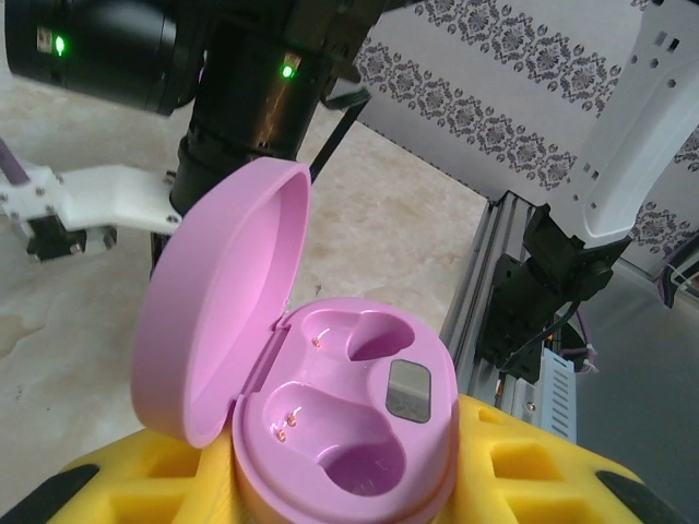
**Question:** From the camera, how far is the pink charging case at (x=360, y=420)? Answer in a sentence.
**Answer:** Measured from the camera, the pink charging case at (x=360, y=420) is 3.0 inches away.

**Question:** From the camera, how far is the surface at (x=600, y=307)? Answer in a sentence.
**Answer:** Measured from the camera, the surface at (x=600, y=307) is 23.6 inches away.

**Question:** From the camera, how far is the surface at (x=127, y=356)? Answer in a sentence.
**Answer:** Measured from the camera, the surface at (x=127, y=356) is 12.1 inches away.

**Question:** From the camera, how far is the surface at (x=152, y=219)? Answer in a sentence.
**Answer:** Measured from the camera, the surface at (x=152, y=219) is 8.3 inches away.

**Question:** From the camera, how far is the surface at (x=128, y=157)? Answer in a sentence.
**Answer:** Measured from the camera, the surface at (x=128, y=157) is 17.8 inches away.

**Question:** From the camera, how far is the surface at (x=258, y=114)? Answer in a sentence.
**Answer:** Measured from the camera, the surface at (x=258, y=114) is 7.6 inches away.

